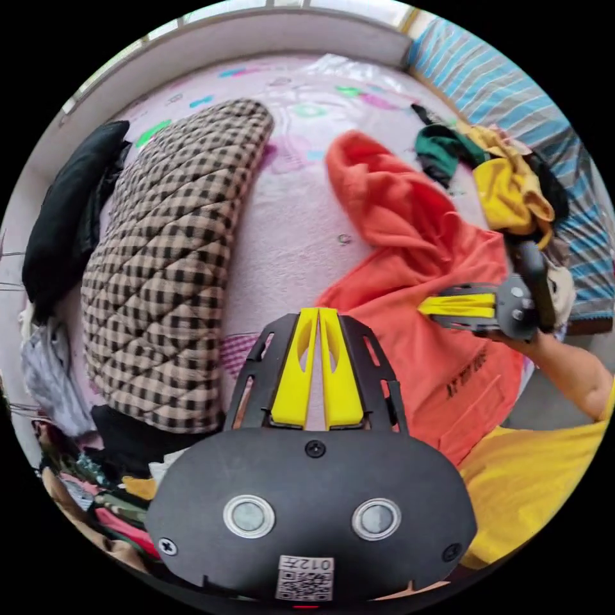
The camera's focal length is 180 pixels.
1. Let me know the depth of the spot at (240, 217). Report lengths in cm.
24.9 cm
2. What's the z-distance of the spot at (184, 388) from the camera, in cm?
16.1 cm
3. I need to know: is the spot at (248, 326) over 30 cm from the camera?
no
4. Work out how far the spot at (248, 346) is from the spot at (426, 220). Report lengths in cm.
36.9 cm
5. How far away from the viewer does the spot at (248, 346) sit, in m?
0.244 m
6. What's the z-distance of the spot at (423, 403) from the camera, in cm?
26.7 cm
